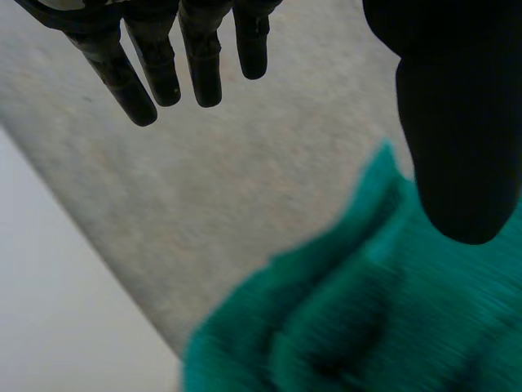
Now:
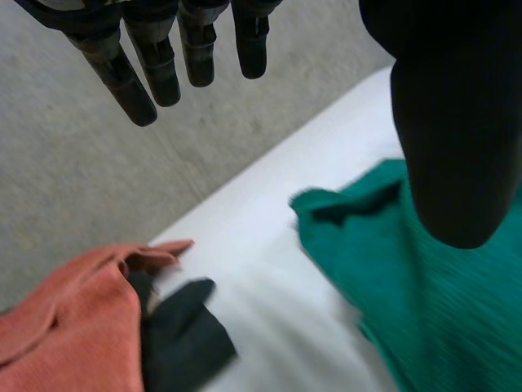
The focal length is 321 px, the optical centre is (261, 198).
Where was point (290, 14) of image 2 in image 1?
out of view
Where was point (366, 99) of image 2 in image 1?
out of view
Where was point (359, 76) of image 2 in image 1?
out of view
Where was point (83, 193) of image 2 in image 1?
[328, 163]
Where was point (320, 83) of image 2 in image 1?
out of view
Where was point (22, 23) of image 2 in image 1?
out of view
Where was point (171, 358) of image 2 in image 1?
out of view
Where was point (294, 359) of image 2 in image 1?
out of view
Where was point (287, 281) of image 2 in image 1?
out of view
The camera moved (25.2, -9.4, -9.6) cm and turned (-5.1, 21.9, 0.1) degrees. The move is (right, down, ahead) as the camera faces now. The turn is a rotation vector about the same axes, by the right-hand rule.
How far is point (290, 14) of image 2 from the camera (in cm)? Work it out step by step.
In image 1: out of view, so can't triangulate
Depth ≈ 78.6 cm
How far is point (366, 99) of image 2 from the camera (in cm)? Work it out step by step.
In image 1: out of view, so can't triangulate
Depth ≈ 76.9 cm
